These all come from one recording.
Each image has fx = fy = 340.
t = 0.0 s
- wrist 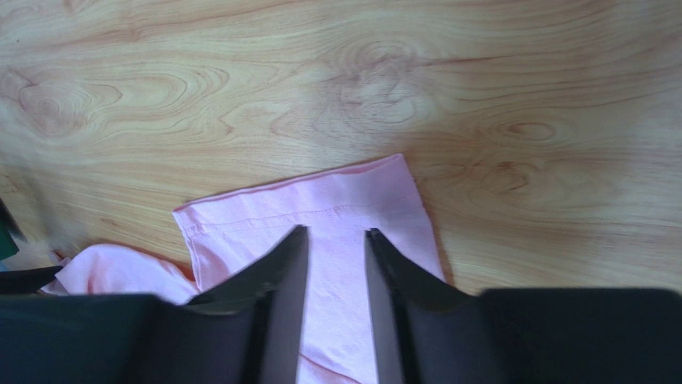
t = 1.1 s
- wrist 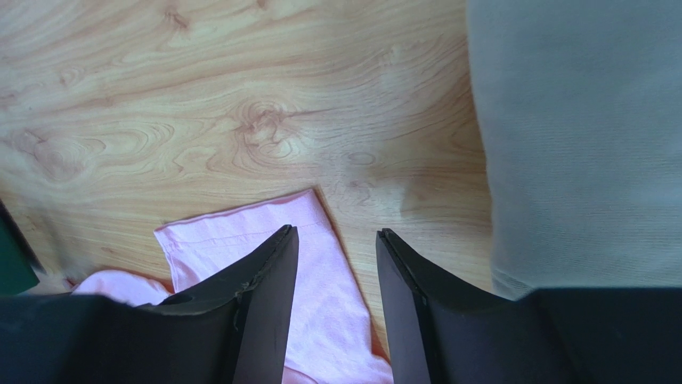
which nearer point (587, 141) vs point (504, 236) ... point (587, 141)
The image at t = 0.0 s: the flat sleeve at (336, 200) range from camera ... 16.5 cm
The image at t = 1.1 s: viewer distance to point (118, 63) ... 21.4 cm
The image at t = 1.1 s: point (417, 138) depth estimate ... 13.9 cm
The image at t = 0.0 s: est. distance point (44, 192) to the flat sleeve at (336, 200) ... 35.5 cm
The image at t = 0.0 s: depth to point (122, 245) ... 31.4 cm
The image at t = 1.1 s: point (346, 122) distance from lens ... 15.2 cm
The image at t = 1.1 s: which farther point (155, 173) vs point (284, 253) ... point (155, 173)
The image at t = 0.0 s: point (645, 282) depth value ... 11.5 cm
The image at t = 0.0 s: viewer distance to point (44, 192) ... 35.1 cm
